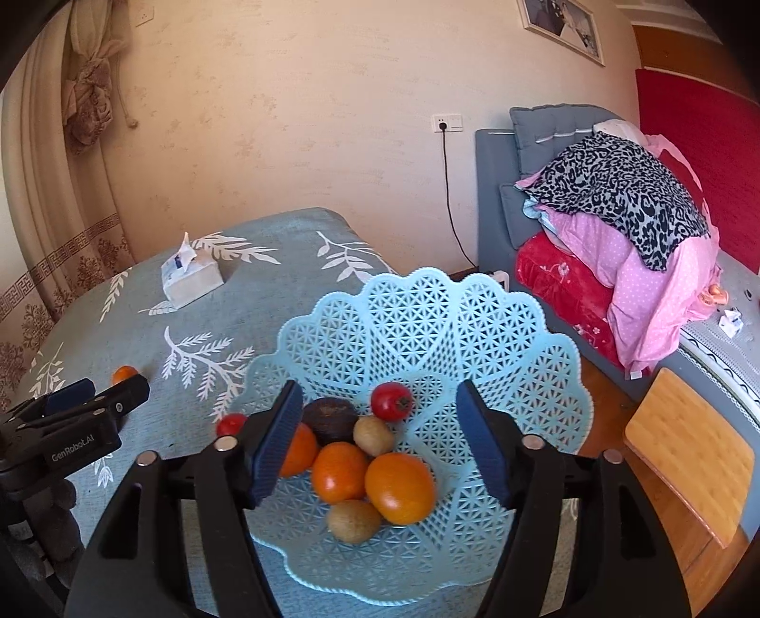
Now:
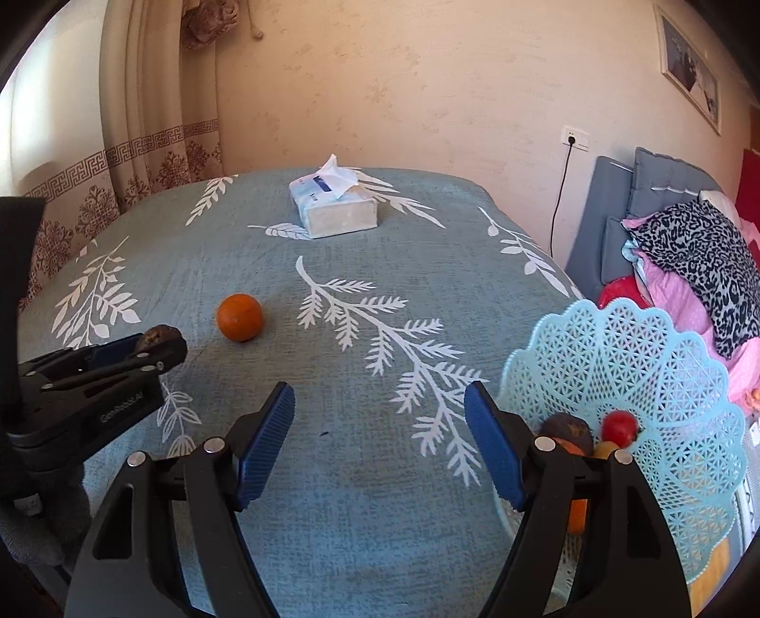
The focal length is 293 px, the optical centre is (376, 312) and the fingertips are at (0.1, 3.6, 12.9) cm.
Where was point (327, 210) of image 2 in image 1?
[180, 284]
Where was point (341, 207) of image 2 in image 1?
[190, 278]
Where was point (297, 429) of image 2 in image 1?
[159, 445]
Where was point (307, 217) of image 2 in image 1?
[167, 294]
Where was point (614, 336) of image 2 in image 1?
[384, 313]
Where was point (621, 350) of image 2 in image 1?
[398, 323]
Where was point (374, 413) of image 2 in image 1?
[198, 426]
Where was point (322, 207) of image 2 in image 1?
[175, 283]
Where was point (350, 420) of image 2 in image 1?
[184, 434]
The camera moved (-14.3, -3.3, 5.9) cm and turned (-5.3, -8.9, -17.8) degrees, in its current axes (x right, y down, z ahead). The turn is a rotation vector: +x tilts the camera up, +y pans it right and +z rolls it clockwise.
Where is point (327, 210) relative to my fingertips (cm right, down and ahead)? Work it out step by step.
In image 1: (180, 284)
Lens distortion: too large to triangulate
Depth by eye ~ 33.4 cm
Right of the camera ~ -5.8 cm
Down from the camera ~ -12.2 cm
From the fingertips = (right, down, depth) - fingertips = (-5.8, -12.2, 33.4) - (0.1, 3.6, 12.9) = (-5.9, -15.8, 20.5) cm
Would closing now pinch that exact spot? no
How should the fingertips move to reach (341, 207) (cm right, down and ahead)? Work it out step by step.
In image 1: (190, 278)
Lens distortion: too large to triangulate
Depth by eye ~ 33.9 cm
Right of the camera ~ -4.2 cm
Down from the camera ~ -12.7 cm
From the fingertips = (right, down, depth) - fingertips = (-4.2, -12.7, 33.9) - (0.1, 3.6, 12.9) = (-4.3, -16.3, 21.0) cm
Would closing now pinch that exact spot? no
